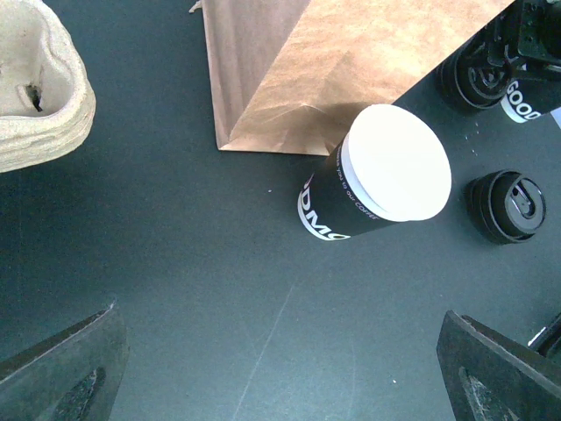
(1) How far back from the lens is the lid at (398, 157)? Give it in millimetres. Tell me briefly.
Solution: The depth at the lid at (398, 157) is 239 mm.
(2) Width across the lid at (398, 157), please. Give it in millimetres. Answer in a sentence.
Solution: From the image, the width of the lid at (398, 157) is estimated at 88 mm.
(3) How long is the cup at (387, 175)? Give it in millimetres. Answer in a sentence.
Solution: The estimate for the length of the cup at (387, 175) is 113 mm.
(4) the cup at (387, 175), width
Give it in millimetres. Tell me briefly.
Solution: The cup at (387, 175) is approximately 77 mm in width.
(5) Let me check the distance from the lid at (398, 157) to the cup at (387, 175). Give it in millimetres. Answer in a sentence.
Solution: The real-world distance between the lid at (398, 157) and the cup at (387, 175) is approximately 19 mm.
